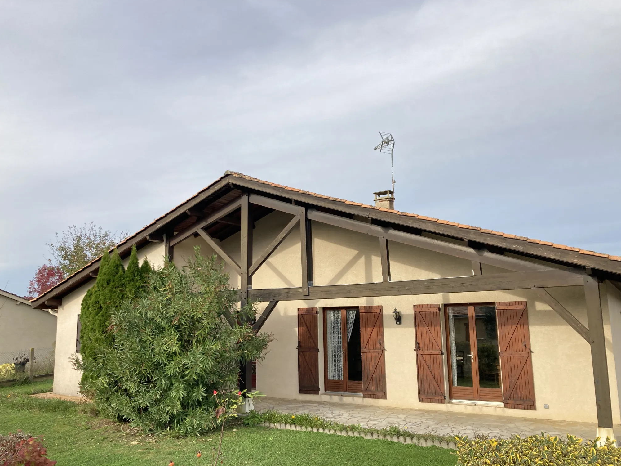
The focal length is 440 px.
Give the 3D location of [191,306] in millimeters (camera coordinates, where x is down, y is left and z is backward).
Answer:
(1260, 2048, -7535)

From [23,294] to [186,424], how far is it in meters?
26.7

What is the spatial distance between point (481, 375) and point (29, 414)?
905cm

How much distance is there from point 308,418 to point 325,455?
1719 mm

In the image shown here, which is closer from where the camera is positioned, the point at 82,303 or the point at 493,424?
the point at 493,424

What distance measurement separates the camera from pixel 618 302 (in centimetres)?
971

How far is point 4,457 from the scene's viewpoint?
4.12m

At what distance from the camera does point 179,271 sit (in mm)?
8627

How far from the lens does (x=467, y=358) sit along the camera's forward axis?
8.63m

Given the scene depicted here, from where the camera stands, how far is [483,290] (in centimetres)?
646

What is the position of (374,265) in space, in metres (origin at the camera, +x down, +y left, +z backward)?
(0.71, -1.38, -9.58)

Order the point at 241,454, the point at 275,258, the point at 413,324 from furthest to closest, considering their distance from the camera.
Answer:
the point at 275,258 > the point at 413,324 > the point at 241,454

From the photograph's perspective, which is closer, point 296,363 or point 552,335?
point 552,335

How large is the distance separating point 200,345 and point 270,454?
2.27 m

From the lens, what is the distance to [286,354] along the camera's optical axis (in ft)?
34.0

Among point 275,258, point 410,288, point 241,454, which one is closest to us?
point 241,454

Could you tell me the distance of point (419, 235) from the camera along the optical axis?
25.8 feet

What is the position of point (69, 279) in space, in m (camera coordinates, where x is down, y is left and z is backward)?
(1.19, 6.22, -11.36)

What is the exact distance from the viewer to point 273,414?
7.95 metres

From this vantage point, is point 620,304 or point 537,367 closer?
point 537,367

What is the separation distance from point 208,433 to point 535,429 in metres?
5.29

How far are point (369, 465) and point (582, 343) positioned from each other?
4519 mm

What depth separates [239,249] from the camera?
37.7 ft
